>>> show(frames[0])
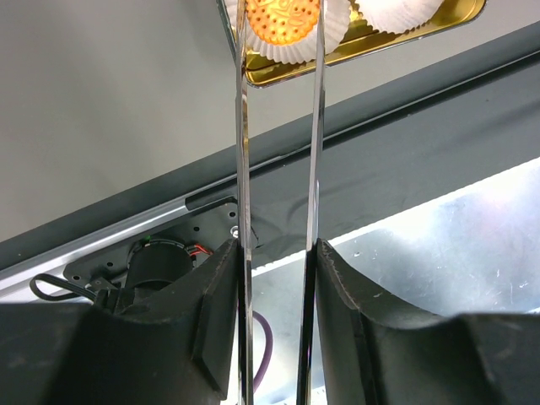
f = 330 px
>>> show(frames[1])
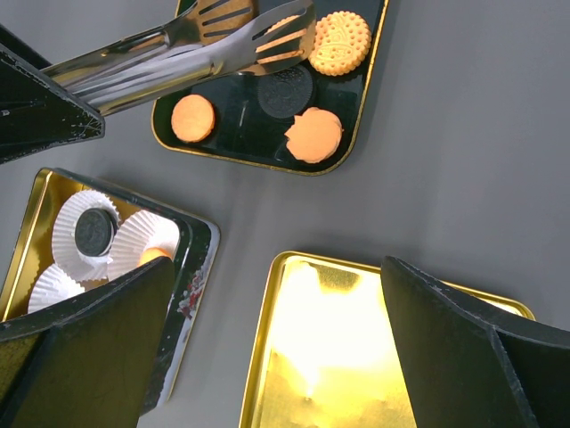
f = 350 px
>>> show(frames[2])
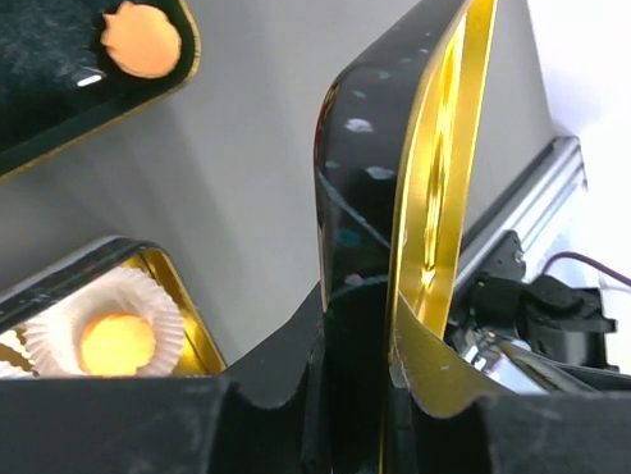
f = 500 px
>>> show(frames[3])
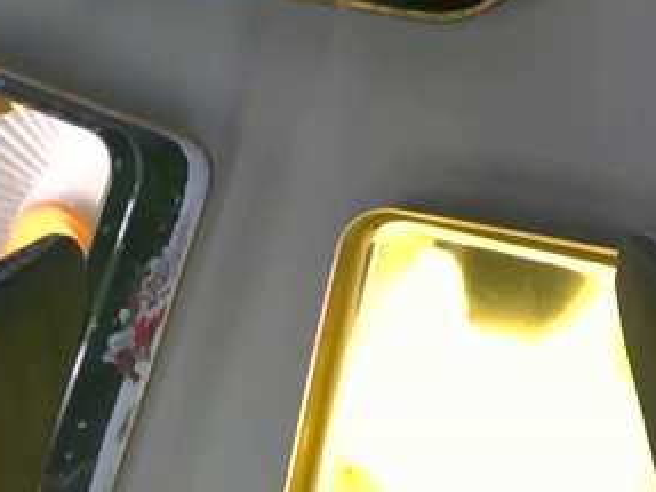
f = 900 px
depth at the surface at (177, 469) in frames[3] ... 12.5 inches
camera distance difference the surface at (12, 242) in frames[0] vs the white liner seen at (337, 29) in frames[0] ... 3.3 inches
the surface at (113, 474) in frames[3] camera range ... 12.7 inches
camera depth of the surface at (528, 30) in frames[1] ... 9.1 inches
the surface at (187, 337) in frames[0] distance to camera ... 2.4 inches
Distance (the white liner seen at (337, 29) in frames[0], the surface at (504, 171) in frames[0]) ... 10.8 inches
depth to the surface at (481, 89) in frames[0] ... 12.5 inches
